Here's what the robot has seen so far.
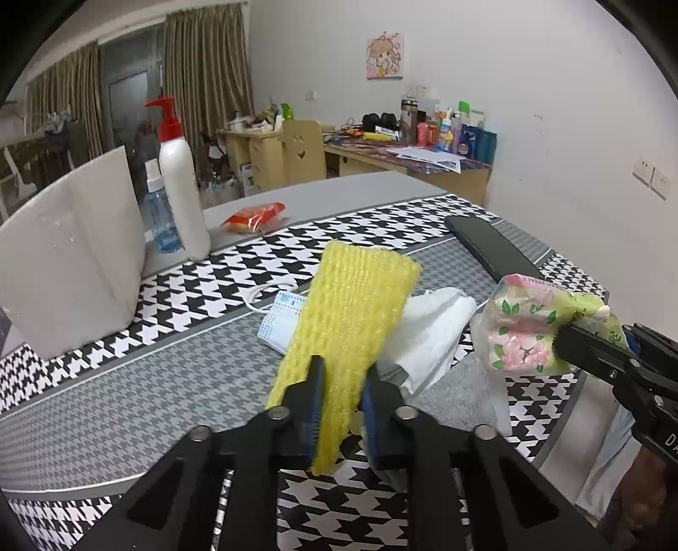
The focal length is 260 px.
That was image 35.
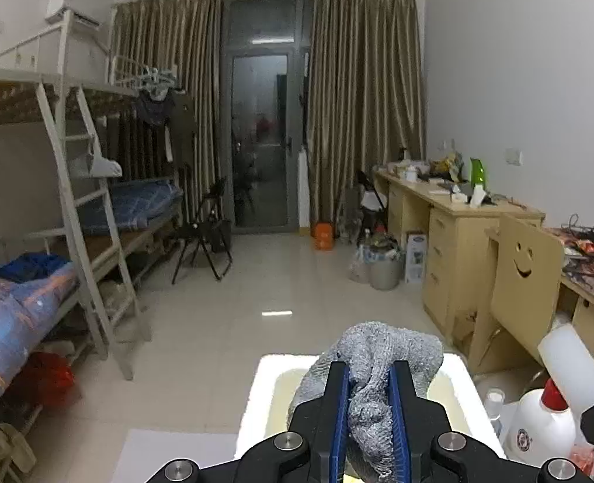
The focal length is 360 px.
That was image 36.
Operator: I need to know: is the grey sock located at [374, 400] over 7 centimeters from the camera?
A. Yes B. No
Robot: A
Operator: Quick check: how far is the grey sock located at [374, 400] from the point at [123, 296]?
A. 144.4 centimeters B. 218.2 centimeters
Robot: B
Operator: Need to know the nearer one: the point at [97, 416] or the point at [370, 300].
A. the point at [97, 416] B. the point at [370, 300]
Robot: A
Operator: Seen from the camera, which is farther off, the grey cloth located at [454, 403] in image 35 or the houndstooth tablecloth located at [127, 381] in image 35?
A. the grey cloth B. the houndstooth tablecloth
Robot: B
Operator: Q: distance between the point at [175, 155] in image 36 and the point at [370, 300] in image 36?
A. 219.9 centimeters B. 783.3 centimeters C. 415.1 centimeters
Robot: A
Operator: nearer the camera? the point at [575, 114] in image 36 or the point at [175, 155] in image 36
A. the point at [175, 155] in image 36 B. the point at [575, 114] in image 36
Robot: B
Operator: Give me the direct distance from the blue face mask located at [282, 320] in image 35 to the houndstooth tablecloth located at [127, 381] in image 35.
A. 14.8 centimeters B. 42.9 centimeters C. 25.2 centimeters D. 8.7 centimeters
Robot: A
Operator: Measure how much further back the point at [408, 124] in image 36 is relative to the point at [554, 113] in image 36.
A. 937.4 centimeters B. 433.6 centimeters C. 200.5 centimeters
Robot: C
